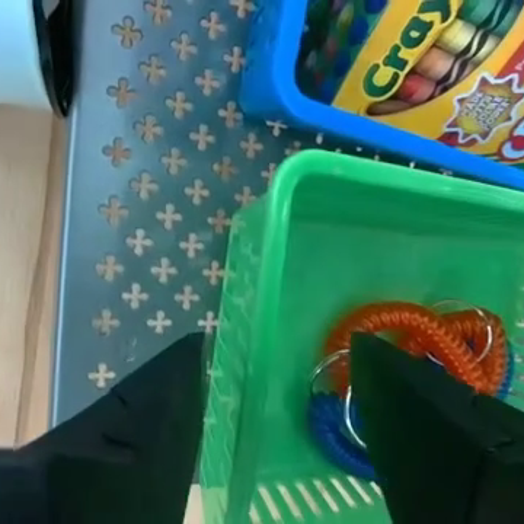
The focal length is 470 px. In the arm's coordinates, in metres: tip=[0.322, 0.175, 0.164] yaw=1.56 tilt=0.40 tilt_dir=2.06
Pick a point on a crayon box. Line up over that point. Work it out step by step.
Crayon box: pixel (497, 66)
Where the gripper would land: (228, 310)
Offset right in the picture ~ 0.064 m
Offset up in the picture ~ 0.069 m
Picture right, in the arm's axes = (cos(yaw), sin(yaw)) = (cos(1.56), sin(1.56)) = (0.011, 1.000)
Picture up, in the arm's axes = (-sin(yaw), cos(yaw)) = (-1.000, 0.011)
Move = offset right * picture right + offset up * picture up = 0.064 * (0.011, 1.000) + 0.069 * (-1.000, 0.011) = (-0.068, 0.065) m
Goal = tip + move = (0.322, 0.175) + (-0.068, 0.065) = (0.254, 0.240) m
Length of the move = sqrt((-0.068)**2 + 0.065**2) = 0.094 m
Lined up before the move (within 0.02 m)? 0.094 >= 0.02, so no
